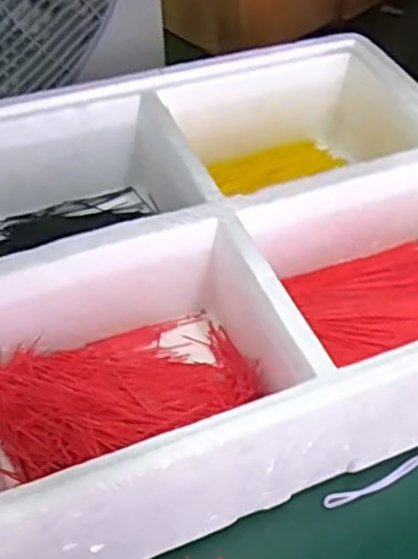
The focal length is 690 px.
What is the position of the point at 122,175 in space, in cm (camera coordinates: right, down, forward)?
(-6.8, -8.1, 57.0)

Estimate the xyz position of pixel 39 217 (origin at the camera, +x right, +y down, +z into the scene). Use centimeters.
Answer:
(-13.4, -4.7, 56.4)

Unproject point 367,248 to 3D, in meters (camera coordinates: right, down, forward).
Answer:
(0.121, -0.022, 0.518)

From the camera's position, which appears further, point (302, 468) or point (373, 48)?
point (373, 48)

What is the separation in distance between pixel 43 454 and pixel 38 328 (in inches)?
3.40

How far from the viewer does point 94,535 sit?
1.090ft

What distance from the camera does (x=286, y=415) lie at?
330 mm

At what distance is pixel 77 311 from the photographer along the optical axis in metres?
0.45

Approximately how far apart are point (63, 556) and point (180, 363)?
15.4 centimetres

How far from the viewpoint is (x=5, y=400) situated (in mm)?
416

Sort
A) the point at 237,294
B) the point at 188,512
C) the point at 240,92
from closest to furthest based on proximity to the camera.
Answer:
the point at 188,512, the point at 237,294, the point at 240,92

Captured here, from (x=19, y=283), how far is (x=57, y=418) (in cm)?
8.2

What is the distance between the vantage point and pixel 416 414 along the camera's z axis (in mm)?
389

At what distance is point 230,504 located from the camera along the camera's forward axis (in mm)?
375

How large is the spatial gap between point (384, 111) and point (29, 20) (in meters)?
0.28

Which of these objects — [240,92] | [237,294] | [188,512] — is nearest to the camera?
[188,512]

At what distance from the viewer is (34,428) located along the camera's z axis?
401 millimetres

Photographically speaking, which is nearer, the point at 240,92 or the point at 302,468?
the point at 302,468

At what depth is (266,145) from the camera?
0.61m

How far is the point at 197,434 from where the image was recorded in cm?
32.5

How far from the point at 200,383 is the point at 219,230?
97 mm

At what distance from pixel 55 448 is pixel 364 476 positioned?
7.49 inches
